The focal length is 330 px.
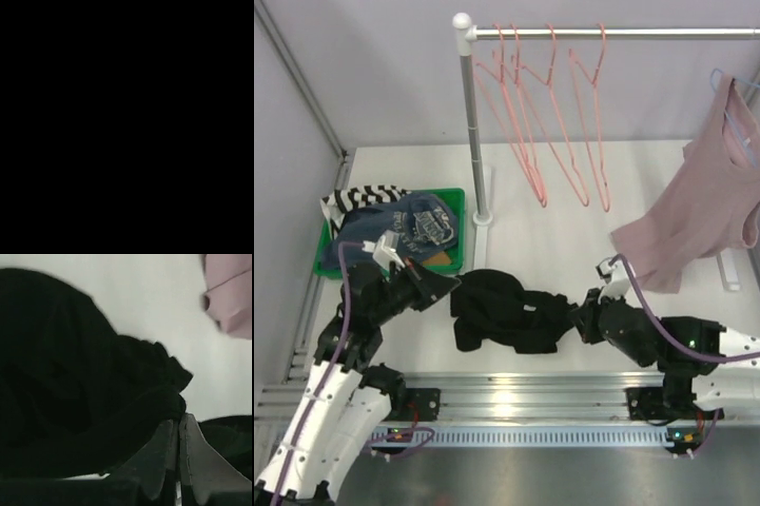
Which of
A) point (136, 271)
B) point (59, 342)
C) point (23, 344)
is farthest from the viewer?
point (136, 271)

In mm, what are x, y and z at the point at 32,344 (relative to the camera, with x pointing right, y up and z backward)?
(-70, 27, -266)

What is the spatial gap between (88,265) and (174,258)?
17.0cm

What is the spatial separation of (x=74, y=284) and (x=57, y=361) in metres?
0.115

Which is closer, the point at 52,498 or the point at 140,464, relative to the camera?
the point at 52,498

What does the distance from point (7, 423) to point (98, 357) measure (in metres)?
0.098

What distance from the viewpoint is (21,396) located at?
0.914ft

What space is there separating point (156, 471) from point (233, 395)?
0.564 meters

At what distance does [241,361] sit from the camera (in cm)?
63.4

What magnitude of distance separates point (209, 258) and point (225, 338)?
14.4 cm

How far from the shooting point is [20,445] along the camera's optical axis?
0.272 m

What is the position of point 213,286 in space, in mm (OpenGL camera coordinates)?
(152, 163, -559)

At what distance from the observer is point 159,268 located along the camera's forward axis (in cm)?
46.5

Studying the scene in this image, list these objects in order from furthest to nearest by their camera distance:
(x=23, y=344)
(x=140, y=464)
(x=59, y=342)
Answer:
1. (x=59, y=342)
2. (x=23, y=344)
3. (x=140, y=464)

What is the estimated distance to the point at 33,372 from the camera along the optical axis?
0.907 feet

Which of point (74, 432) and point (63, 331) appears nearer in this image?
point (63, 331)

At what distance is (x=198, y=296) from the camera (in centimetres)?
53.4

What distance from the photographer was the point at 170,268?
0.482 metres

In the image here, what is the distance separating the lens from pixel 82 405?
31.6 centimetres

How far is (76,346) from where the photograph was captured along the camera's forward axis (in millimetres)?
312

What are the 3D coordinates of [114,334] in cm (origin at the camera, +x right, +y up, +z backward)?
(-1.1, 4.7, -34.6)

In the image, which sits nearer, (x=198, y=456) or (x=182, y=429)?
(x=198, y=456)

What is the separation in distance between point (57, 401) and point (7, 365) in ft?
0.175
